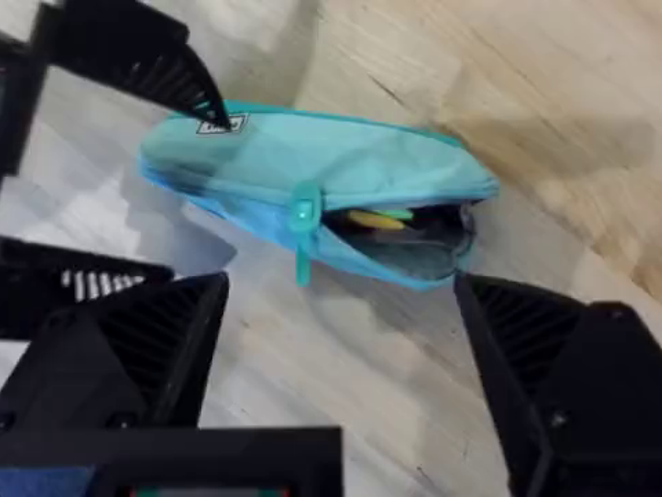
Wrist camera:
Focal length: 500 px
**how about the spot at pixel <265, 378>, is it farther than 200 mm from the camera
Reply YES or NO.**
YES

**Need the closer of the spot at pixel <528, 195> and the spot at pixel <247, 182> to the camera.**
the spot at pixel <247, 182>

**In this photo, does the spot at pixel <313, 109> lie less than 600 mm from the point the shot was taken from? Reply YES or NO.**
YES

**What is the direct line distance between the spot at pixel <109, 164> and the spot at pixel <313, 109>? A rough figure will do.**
about 170 mm

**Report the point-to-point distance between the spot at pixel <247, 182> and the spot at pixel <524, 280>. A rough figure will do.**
about 212 mm

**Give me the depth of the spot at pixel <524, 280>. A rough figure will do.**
about 368 mm

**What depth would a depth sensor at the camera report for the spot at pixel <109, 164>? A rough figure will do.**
about 401 mm

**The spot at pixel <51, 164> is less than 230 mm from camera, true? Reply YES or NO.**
NO

